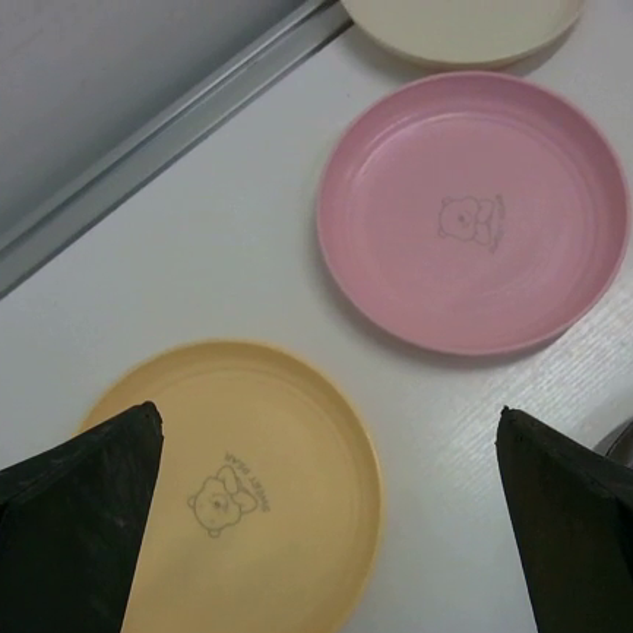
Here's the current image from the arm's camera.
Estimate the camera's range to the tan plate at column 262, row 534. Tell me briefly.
The distance between the lens and the tan plate at column 262, row 534 is 0.344m.
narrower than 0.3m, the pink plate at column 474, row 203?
Yes.
